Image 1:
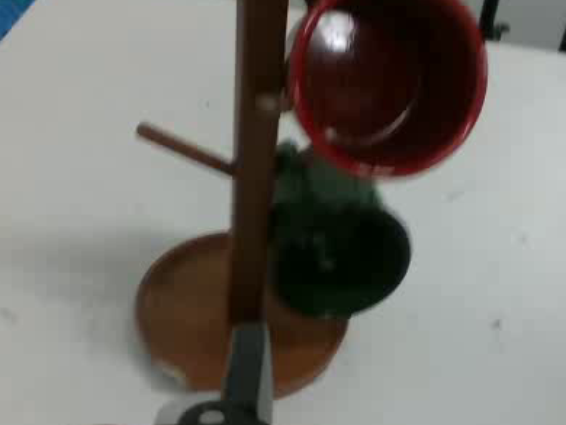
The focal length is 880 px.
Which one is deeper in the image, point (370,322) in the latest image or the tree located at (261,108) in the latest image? point (370,322) in the latest image
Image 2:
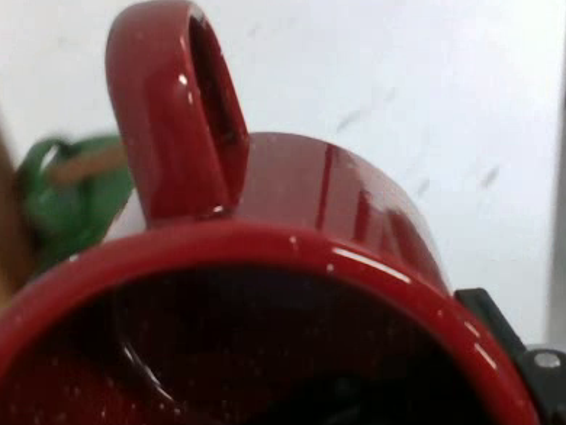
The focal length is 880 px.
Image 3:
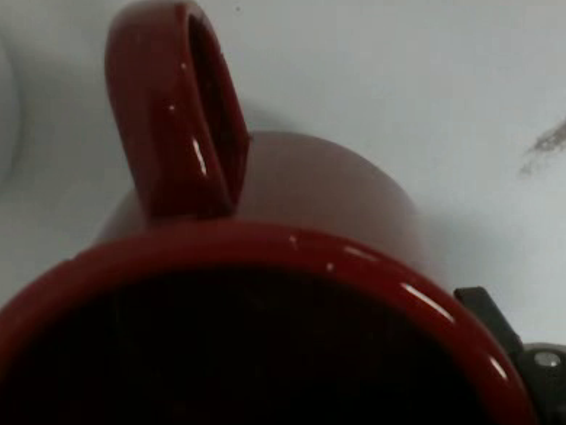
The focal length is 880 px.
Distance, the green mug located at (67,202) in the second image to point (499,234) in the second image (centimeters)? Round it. 29 centimeters
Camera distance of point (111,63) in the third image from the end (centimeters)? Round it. 85 centimeters
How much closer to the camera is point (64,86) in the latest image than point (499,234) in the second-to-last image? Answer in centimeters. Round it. 30 centimeters
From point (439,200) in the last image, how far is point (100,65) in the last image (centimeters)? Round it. 11 centimeters
